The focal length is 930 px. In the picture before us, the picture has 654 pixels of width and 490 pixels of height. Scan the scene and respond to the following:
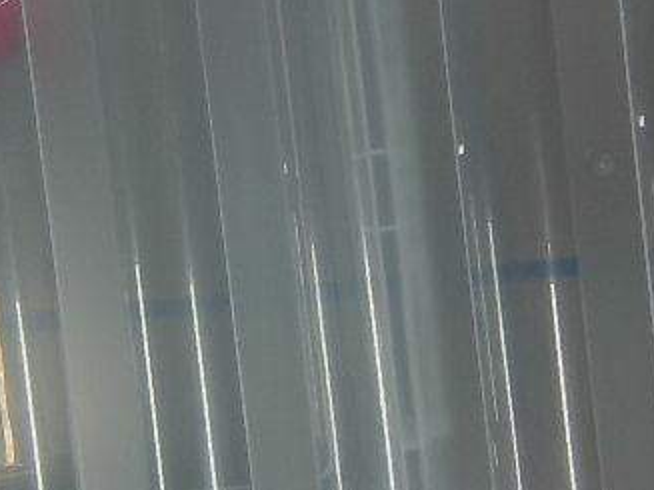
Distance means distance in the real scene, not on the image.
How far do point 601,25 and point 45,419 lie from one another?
1.220 ft

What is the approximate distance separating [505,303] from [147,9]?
252 millimetres

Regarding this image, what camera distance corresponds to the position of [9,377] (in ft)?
1.679

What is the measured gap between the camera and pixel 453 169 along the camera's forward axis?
0.507 metres

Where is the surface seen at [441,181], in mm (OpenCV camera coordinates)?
(62, -35, 507)

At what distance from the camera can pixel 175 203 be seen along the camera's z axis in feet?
1.660

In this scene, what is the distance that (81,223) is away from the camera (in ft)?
1.661

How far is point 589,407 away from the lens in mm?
515

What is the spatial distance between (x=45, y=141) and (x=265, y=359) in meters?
0.169

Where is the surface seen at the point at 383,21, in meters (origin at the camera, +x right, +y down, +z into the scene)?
(0.030, -0.122, 0.502)

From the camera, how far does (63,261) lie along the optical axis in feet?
1.666

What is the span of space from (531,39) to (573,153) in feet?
0.216

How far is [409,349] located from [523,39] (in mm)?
180

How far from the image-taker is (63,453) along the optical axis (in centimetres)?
51.5

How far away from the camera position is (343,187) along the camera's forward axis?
507 mm

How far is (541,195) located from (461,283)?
0.212 feet

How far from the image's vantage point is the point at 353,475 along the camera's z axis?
516mm

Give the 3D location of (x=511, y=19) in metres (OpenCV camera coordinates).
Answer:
(0.100, -0.122, 0.501)
